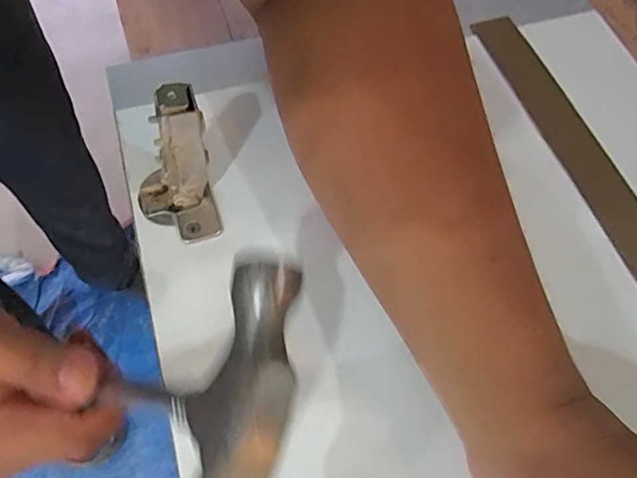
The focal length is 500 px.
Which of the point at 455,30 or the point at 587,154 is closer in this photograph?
the point at 455,30

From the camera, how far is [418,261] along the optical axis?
19.3 centimetres

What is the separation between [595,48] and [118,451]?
94.4 centimetres

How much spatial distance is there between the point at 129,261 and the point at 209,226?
713 millimetres

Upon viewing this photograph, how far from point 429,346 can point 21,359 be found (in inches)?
6.83

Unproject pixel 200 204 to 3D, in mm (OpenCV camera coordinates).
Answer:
(-62, -18, 260)

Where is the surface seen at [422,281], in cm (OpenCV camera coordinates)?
(4.0, 1.7, 19.2)

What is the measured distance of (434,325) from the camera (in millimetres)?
188

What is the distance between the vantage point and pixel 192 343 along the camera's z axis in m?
0.226

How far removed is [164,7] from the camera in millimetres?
360

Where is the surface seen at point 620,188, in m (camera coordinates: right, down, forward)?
(0.167, -0.028, 0.275)

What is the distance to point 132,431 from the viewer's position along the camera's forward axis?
913 mm

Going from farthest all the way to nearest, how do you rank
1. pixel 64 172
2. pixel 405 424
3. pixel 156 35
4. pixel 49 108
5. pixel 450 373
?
1. pixel 64 172
2. pixel 49 108
3. pixel 156 35
4. pixel 405 424
5. pixel 450 373

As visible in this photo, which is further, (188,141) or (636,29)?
(636,29)

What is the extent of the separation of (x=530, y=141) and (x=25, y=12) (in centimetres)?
54.2

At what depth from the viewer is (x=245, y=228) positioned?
0.837ft

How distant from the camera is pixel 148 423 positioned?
91.9 centimetres

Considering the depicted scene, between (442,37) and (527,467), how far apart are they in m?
0.187

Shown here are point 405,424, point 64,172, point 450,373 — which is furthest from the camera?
point 64,172

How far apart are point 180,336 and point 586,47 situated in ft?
1.024

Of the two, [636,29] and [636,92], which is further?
[636,29]

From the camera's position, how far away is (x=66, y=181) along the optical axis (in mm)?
711

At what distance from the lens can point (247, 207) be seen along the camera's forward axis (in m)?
0.260
